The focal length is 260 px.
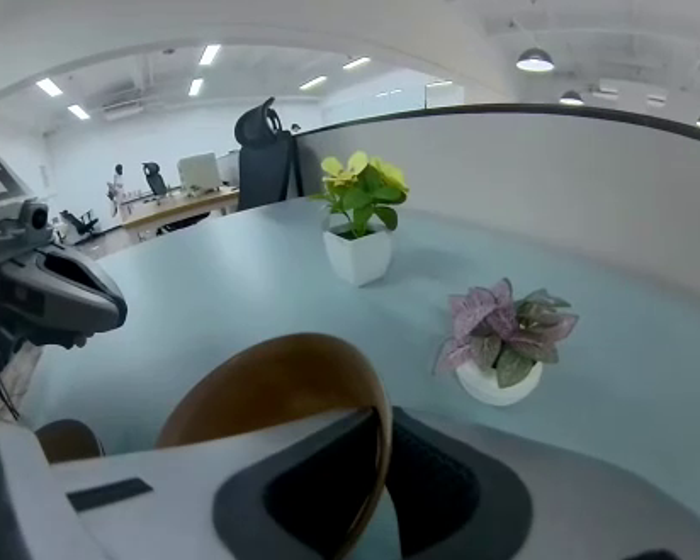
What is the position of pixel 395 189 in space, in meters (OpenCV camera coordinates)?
(0.047, -0.099, 0.267)

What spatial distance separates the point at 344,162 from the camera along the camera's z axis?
0.81 m

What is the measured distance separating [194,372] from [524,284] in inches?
15.35

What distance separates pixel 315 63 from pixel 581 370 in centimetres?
592.2

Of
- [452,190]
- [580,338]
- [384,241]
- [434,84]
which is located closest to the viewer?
[580,338]

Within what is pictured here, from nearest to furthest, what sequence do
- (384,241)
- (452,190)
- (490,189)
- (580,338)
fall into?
1. (580,338)
2. (384,241)
3. (490,189)
4. (452,190)

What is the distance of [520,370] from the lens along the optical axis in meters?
0.11

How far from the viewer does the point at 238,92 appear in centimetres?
434.4

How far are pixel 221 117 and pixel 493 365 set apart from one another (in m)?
6.21

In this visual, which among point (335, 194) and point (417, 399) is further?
point (335, 194)

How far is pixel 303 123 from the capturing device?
17.276ft

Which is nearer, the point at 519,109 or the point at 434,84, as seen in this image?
the point at 519,109

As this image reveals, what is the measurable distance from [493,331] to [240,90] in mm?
6123

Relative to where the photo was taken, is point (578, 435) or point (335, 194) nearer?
point (578, 435)

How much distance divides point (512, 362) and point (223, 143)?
609.4cm

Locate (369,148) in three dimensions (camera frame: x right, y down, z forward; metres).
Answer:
(0.050, -0.387, 0.705)

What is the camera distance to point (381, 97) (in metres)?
4.36

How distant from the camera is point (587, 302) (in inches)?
9.29

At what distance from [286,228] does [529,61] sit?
4.01m

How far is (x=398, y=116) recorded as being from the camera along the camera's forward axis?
586mm

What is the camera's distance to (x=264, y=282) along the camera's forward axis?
36.5 centimetres

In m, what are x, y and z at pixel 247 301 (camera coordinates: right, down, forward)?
(-0.133, 0.027, 0.325)

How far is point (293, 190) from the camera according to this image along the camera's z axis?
1.07 meters
